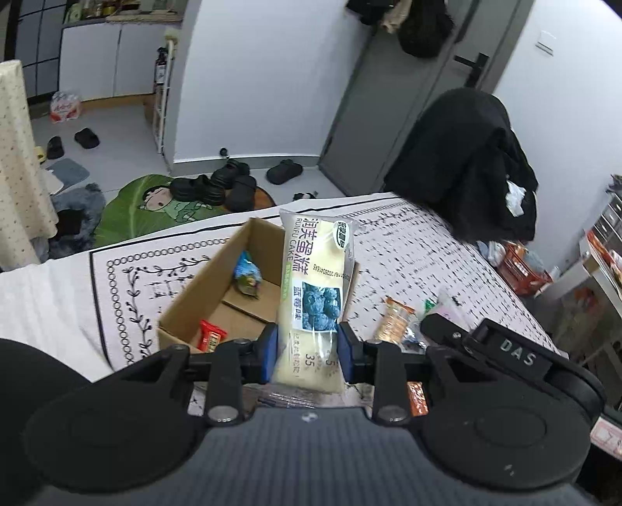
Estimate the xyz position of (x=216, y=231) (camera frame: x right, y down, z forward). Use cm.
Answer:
(-15.0, -4.6, 45.7)

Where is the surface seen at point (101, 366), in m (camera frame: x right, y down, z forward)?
(-0.234, 0.120, 0.248)

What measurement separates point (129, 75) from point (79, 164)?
3.485 feet

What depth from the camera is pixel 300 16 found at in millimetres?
982

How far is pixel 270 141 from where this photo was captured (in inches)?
58.13

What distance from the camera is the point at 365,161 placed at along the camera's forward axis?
4.884ft

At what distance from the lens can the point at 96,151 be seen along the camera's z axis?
1229 mm

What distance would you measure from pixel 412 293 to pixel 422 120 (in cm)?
57.2

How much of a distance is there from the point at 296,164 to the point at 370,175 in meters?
0.43

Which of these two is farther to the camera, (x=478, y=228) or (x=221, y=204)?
(x=221, y=204)

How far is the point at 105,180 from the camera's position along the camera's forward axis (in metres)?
1.11

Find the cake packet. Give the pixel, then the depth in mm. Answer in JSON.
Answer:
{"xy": [311, 288], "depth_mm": 149}

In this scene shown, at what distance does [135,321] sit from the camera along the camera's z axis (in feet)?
1.01

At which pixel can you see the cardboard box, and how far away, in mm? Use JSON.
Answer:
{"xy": [202, 288], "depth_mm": 292}

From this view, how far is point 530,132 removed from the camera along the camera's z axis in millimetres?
779

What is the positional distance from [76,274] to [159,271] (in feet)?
0.42

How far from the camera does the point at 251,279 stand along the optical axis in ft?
1.20

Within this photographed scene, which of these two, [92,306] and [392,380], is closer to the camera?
[392,380]

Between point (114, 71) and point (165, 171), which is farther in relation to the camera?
point (114, 71)
